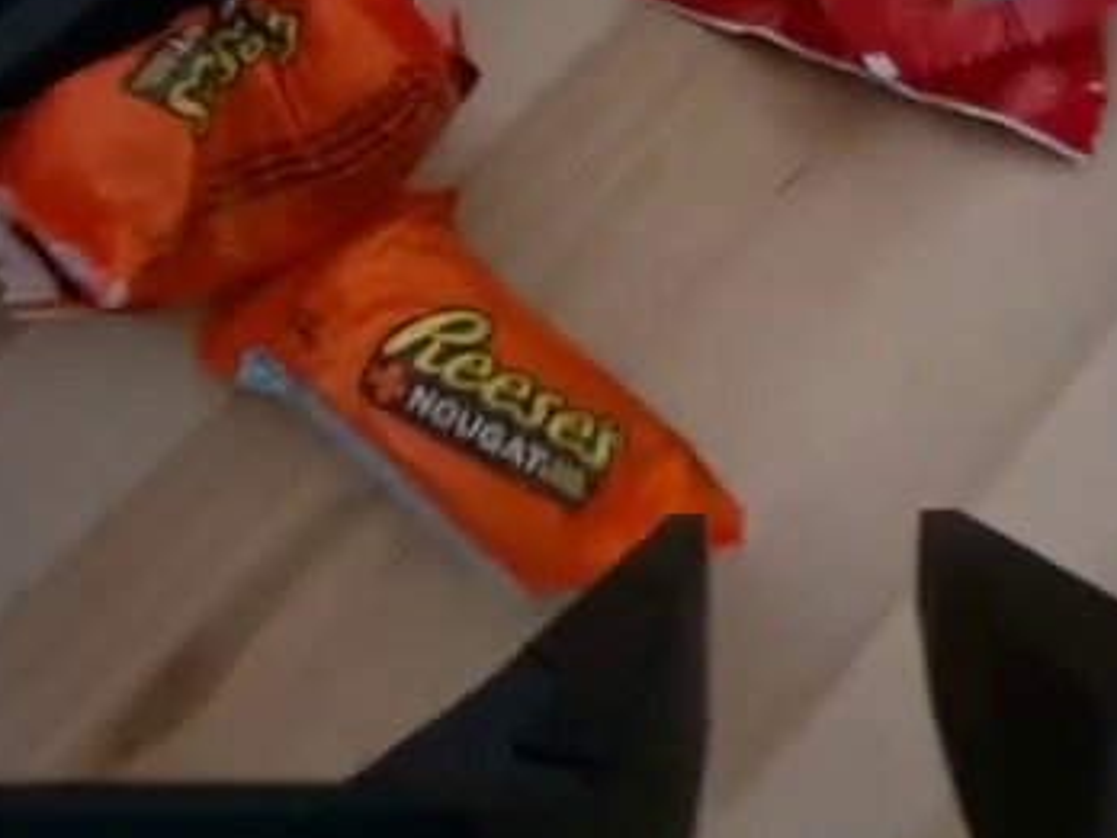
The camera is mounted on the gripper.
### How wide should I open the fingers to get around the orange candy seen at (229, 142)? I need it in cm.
3.2

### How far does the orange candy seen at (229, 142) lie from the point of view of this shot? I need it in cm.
12.5

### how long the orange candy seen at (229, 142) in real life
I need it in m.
0.060

